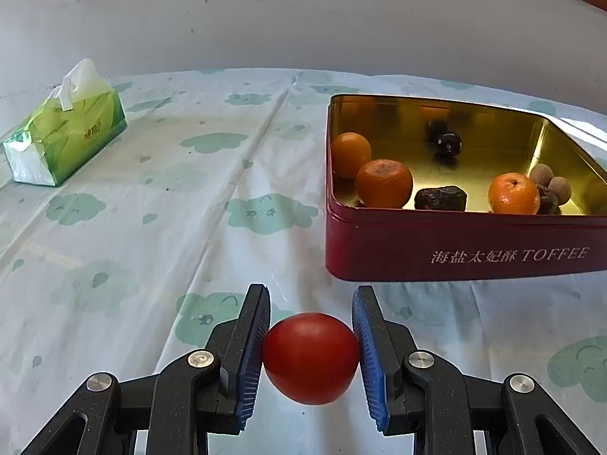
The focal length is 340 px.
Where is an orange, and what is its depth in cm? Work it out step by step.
Location: (383, 183)
Opposite edges: (355, 183), (412, 183)
Size in pixels = 412 - 355 = 57 px
Actual size ≈ 4.1 cm
Depth = focal length * actual size / size in pixels = 340 * 4.1 / 57 = 24.5 cm
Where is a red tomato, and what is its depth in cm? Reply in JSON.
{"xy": [309, 352], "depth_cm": 9.3}
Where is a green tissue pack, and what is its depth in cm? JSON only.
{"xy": [80, 116], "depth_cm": 29.8}
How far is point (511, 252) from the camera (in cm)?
17.6
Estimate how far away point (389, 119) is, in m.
0.316
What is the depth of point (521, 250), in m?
0.175
